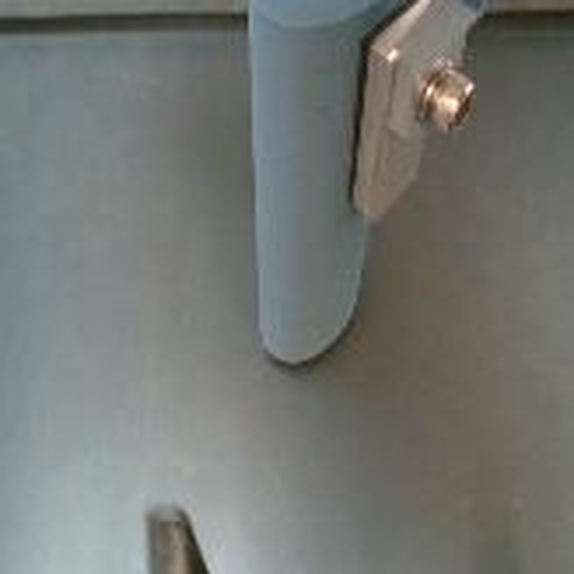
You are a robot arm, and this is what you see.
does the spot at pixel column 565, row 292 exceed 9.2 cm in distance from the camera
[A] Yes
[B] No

[A] Yes

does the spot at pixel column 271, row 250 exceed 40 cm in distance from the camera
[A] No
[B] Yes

[A] No

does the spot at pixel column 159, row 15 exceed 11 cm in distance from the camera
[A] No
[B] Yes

[B] Yes

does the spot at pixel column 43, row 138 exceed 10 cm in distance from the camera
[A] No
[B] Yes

[B] Yes

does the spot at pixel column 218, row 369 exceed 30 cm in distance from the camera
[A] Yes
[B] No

[B] No

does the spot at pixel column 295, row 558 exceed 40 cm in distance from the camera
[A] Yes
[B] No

[B] No

